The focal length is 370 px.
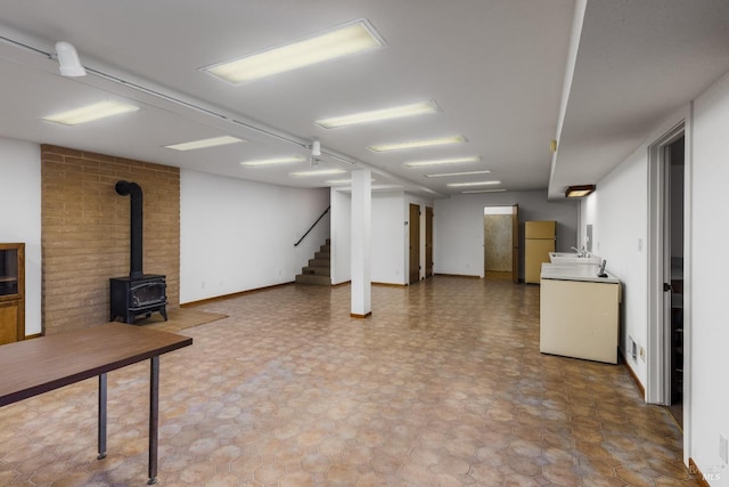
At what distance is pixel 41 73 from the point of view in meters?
2.68

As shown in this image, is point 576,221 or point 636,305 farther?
point 576,221

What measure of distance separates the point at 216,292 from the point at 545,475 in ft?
22.6

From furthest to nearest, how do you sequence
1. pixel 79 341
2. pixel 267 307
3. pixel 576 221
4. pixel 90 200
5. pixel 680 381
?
pixel 576 221 → pixel 267 307 → pixel 90 200 → pixel 680 381 → pixel 79 341

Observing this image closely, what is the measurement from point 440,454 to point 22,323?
17.0 feet

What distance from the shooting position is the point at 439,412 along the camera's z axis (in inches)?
114

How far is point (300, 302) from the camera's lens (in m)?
7.36

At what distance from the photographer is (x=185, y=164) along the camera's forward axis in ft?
21.1

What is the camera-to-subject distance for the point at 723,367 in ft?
6.00

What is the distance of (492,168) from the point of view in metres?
6.68

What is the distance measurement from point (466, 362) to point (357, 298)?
8.06 ft

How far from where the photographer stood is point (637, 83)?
199 cm

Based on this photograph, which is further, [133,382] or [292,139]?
[292,139]

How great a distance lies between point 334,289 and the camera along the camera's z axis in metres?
9.19

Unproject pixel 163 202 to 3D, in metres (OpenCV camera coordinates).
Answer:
(-3.52, -0.72, 6.47)

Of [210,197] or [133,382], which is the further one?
[210,197]

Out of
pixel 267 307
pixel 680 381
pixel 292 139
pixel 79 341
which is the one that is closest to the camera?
pixel 79 341

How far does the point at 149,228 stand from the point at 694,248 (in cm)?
692

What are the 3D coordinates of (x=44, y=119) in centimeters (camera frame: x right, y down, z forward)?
(-328, -127, 379)

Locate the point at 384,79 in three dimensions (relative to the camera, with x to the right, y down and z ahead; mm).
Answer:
(150, -1234, 2779)

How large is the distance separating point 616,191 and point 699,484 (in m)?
3.29

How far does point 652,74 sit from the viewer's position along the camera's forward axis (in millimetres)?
1869

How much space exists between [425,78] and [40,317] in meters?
5.76
